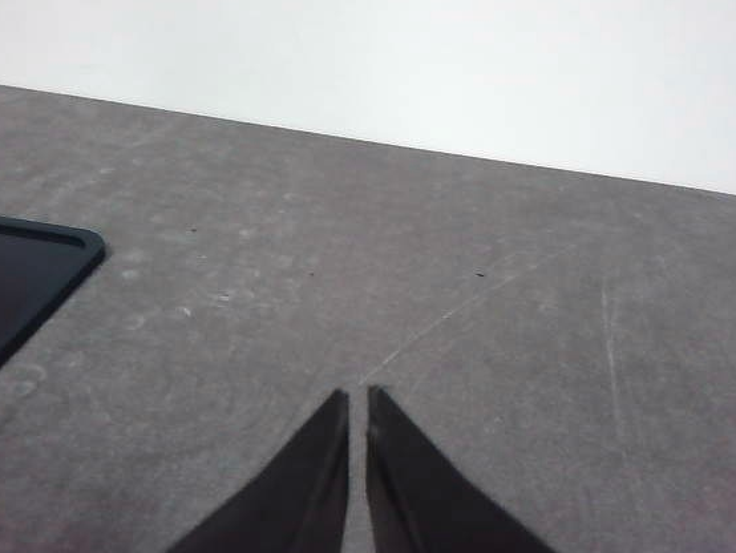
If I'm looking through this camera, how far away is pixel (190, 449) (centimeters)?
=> 28.3 centimeters
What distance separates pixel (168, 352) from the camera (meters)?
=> 0.340 meters
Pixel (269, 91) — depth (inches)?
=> 27.2 inches
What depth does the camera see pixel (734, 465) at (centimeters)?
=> 32.4 centimeters
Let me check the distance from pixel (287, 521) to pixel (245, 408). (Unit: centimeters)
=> 24.3 centimeters
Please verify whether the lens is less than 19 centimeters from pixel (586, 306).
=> no
